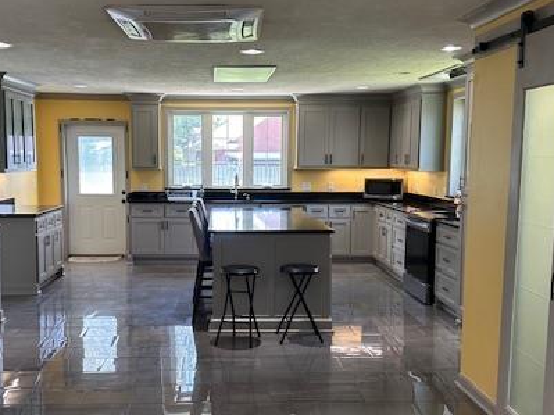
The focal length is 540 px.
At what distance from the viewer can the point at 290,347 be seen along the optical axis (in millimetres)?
4407

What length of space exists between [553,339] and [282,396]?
5.33ft

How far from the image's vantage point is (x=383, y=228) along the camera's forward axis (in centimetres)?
755

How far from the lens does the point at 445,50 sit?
4.70m

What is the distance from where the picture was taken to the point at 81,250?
8.13 metres

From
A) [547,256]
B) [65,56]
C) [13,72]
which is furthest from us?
[13,72]

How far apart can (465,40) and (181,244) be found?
4864mm

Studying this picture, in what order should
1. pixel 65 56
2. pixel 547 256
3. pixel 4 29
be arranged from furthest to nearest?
pixel 65 56, pixel 4 29, pixel 547 256

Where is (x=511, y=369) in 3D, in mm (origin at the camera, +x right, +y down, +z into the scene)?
(1268, 885, 3068)

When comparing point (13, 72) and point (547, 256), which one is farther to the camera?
point (13, 72)

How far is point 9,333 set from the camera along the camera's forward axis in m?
4.55

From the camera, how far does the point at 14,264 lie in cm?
578

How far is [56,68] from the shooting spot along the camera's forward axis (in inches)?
209

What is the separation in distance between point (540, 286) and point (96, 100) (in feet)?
22.0

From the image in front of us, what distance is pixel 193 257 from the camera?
7.95 meters

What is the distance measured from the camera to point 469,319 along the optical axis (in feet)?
11.8

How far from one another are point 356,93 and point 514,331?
5.38m

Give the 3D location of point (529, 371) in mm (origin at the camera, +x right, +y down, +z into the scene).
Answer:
(1298, 849, 2925)

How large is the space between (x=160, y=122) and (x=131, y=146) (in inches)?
23.1

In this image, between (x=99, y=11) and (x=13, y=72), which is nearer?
(x=99, y=11)

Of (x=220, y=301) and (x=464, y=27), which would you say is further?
(x=220, y=301)

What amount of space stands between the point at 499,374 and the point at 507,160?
1.20m

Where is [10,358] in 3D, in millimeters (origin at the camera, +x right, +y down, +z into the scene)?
(-2027, 1150, 3968)
